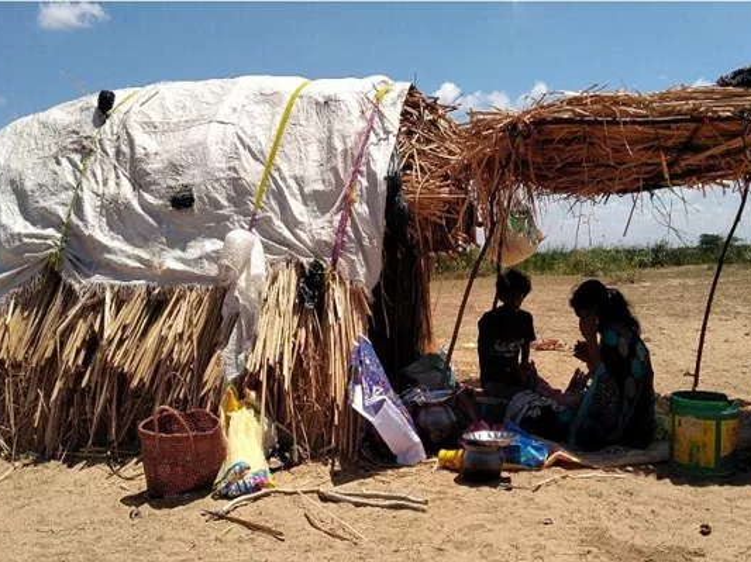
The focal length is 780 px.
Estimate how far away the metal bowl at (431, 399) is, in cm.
492.2
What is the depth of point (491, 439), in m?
4.352
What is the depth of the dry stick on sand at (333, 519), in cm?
386.3
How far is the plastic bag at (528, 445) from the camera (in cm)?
458.2
